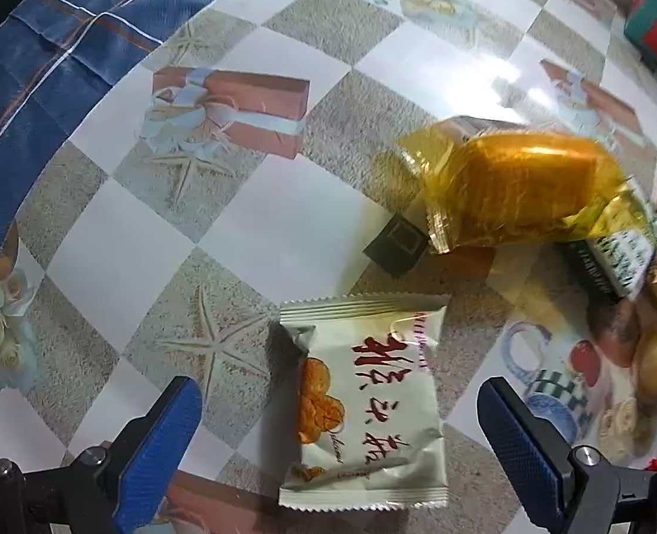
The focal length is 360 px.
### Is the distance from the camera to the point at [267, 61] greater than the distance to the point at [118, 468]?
yes

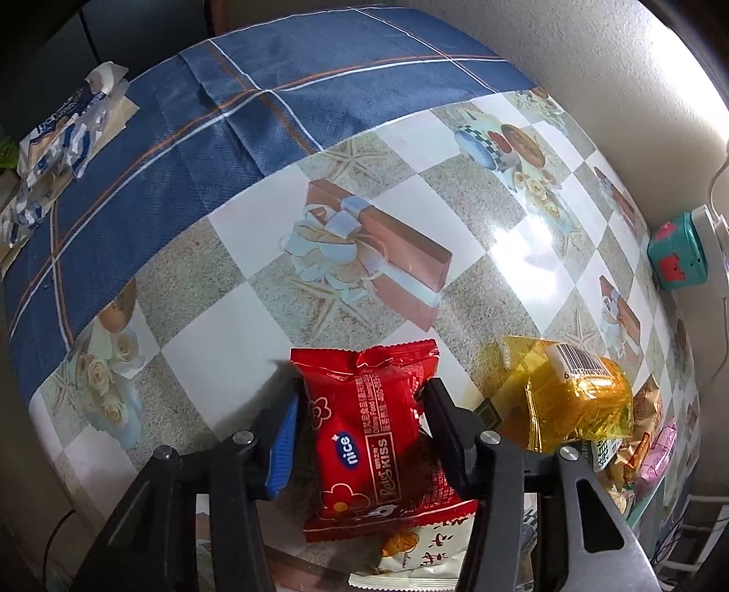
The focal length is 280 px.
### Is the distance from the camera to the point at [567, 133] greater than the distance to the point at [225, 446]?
yes

